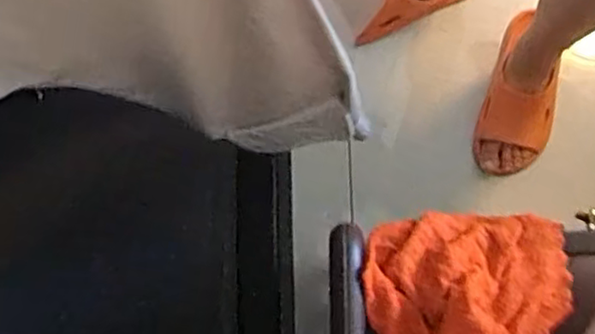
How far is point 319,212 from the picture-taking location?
1053 millimetres

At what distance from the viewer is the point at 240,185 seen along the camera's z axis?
3.504 feet

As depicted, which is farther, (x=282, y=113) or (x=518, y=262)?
(x=282, y=113)

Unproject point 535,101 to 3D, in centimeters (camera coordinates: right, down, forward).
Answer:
(36.3, -9.9, 100.0)

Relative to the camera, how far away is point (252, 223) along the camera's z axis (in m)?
1.054

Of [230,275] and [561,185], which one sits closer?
[230,275]

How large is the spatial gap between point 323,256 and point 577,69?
66.4cm

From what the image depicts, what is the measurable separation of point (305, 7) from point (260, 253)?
0.598m

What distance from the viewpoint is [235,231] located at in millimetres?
1053

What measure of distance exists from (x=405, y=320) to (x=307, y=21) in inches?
9.51

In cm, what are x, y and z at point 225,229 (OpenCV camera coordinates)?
(-10.8, 9.5, 105.7)

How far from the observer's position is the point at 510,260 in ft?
1.768

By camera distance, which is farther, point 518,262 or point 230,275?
point 230,275

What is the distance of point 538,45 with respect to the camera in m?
0.856

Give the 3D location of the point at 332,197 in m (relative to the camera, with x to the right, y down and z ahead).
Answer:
(0.056, 0.047, 1.057)

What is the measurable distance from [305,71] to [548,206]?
0.838m

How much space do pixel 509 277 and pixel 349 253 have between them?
0.130 meters

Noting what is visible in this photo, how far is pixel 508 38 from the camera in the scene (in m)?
1.019

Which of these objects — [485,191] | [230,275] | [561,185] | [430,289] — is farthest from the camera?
[485,191]

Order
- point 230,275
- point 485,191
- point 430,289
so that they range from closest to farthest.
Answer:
point 430,289, point 230,275, point 485,191

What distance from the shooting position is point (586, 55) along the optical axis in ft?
4.210

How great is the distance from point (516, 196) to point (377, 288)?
0.888 m

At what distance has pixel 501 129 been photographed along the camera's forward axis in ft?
3.323
